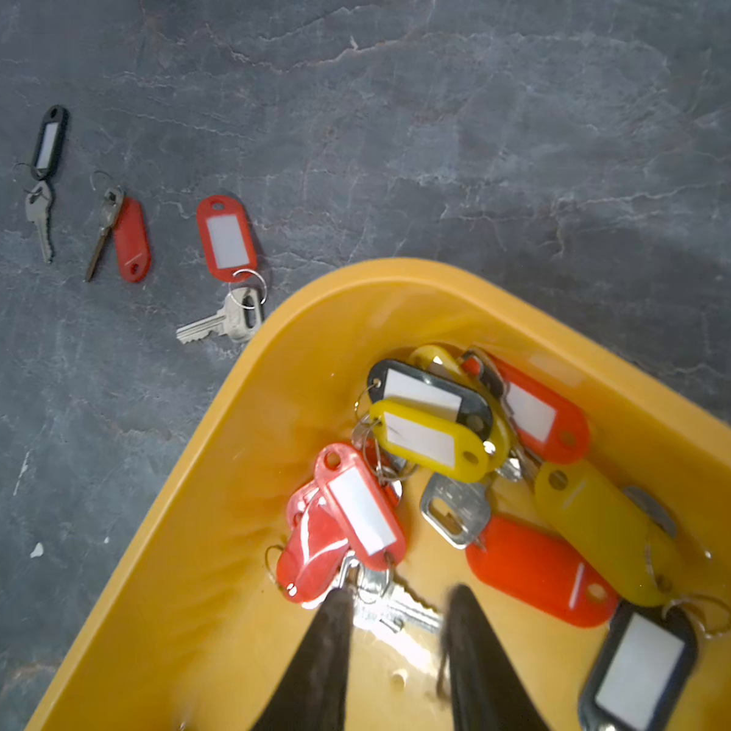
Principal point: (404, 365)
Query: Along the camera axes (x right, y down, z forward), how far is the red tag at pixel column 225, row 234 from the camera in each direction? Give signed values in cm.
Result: -8.3, -5.7, 19.7
